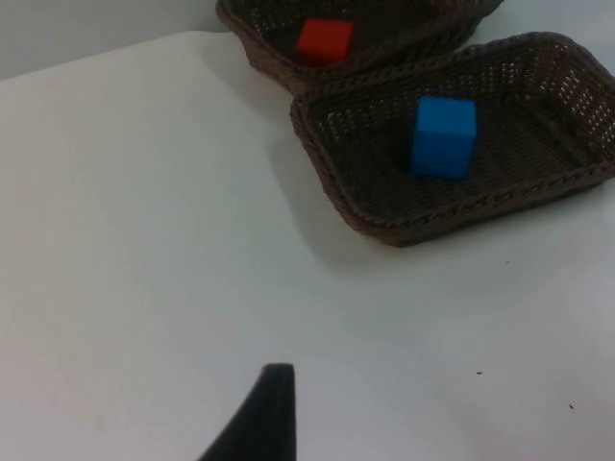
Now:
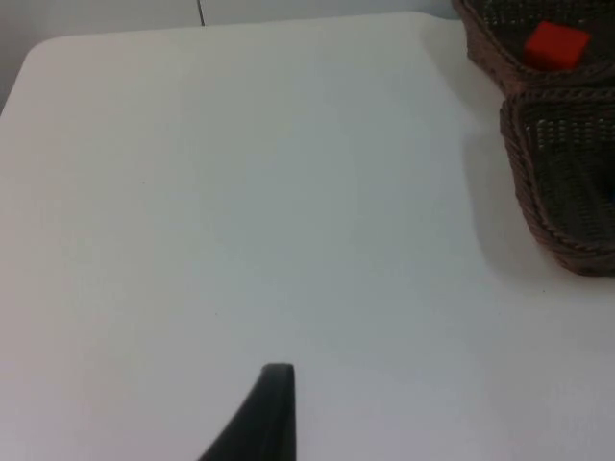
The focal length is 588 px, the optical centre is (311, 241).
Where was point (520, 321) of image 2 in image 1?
[360, 307]
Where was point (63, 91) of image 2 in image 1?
out of view
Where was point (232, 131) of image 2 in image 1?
[22, 195]
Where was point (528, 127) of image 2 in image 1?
[320, 122]
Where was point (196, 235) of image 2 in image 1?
[8, 321]
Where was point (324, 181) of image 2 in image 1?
[138, 222]
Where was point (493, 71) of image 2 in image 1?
[276, 75]
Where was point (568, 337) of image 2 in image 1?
[405, 309]
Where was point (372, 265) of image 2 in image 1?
[209, 296]
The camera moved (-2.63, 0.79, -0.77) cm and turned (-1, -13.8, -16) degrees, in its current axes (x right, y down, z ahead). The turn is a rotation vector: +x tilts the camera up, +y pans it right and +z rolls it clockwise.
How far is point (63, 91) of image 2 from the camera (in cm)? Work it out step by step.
Match in image 1: out of view, so can't triangulate
Depth ≈ 67.1 cm
